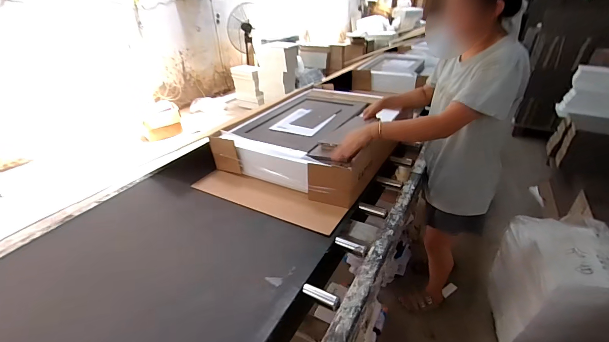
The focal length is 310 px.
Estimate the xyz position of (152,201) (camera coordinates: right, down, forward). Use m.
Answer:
(-0.538, 0.107, 1.088)

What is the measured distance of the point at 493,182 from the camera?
1.108 metres

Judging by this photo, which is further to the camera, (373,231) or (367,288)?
(373,231)

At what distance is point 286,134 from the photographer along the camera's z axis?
50.92 inches

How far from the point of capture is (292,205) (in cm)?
105.3

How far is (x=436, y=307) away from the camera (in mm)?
1566

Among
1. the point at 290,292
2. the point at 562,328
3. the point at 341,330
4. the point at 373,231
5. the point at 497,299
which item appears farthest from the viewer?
the point at 497,299

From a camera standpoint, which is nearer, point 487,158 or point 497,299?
point 487,158

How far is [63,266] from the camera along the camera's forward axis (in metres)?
0.810

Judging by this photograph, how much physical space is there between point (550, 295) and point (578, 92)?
1.512 metres

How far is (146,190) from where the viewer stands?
3.750 feet

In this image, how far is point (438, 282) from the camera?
1562mm

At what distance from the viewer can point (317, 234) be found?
0.934m

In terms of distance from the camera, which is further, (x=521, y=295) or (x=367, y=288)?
(x=521, y=295)

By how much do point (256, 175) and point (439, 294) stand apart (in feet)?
3.810

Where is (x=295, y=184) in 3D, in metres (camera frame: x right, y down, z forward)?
(-0.034, 0.051, 1.119)

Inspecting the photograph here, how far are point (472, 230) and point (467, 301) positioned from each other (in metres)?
0.625

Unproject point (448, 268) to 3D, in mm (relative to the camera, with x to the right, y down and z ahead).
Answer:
(705, 479, 1506)

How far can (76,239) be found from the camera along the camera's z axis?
87.7 centimetres

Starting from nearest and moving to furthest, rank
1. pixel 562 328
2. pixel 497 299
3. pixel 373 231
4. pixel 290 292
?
pixel 290 292, pixel 373 231, pixel 562 328, pixel 497 299

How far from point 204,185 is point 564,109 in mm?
2347

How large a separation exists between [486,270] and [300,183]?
3.833 feet

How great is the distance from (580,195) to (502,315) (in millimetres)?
940
